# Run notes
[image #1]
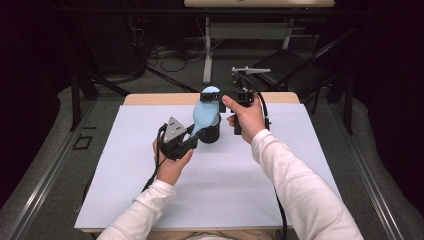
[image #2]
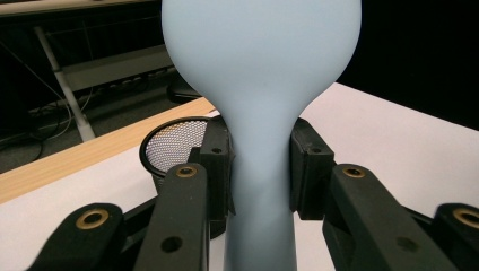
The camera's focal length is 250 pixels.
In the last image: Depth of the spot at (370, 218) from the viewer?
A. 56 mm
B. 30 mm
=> A
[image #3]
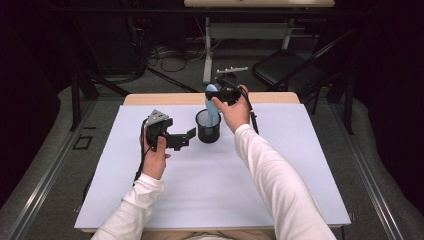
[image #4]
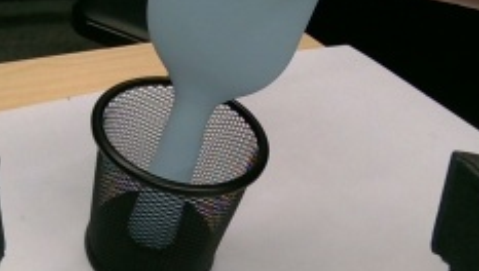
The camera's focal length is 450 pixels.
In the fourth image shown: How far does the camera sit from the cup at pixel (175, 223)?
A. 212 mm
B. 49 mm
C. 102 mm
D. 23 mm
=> A
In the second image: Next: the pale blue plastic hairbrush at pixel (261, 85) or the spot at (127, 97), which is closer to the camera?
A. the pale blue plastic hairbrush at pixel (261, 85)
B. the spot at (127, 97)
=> A
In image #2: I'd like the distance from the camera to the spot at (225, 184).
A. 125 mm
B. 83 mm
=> B
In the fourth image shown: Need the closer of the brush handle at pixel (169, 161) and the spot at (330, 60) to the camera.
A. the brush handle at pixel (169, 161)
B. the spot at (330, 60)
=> A
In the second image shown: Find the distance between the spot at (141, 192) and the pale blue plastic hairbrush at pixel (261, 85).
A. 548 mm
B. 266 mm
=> B
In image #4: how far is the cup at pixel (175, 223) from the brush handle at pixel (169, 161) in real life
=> 36 mm.
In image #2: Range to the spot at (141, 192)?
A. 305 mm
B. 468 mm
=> A
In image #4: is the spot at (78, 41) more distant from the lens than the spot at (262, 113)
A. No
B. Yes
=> B
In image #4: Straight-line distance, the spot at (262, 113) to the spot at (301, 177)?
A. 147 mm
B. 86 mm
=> B
